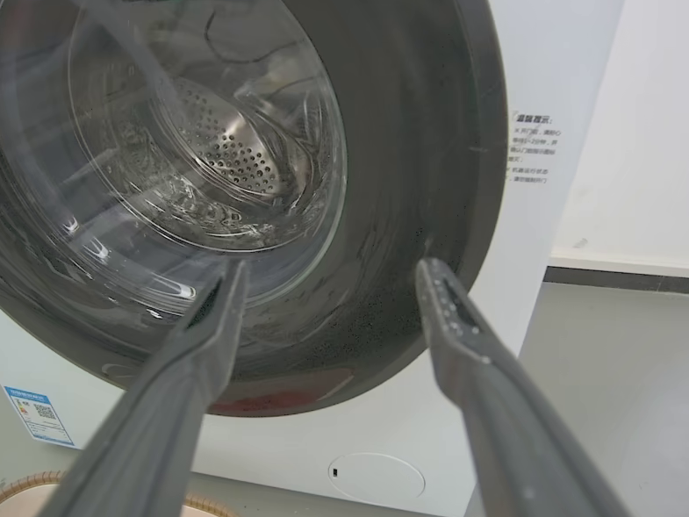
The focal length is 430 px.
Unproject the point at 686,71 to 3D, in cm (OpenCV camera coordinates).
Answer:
(61.7, -33.8, 77.9)

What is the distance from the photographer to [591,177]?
0.912 meters

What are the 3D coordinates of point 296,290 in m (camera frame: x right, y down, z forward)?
(-0.042, 0.027, 0.369)

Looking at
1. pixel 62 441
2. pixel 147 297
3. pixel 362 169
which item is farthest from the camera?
pixel 62 441

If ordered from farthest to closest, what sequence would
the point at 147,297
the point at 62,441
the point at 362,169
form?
the point at 62,441, the point at 147,297, the point at 362,169

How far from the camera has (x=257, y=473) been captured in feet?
1.917

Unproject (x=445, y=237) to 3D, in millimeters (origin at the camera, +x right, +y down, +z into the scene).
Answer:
(64, -14, 279)

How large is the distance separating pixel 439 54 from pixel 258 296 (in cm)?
25.1

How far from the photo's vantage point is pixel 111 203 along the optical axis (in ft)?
1.388

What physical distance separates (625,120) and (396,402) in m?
0.747

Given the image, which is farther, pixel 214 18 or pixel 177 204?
pixel 177 204

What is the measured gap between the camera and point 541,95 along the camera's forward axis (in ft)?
0.904

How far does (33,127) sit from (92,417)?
0.395 m

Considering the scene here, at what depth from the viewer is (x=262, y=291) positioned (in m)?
0.389

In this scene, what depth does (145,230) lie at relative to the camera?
0.434 metres

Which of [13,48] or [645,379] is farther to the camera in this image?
[645,379]

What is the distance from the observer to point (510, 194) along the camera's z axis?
1.028 feet

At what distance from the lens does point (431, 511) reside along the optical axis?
0.570m

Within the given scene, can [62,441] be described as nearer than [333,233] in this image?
No

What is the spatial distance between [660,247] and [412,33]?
3.299ft

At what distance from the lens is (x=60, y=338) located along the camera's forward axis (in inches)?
16.86

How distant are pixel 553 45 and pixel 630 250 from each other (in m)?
0.902

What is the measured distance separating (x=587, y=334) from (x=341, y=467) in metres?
0.632
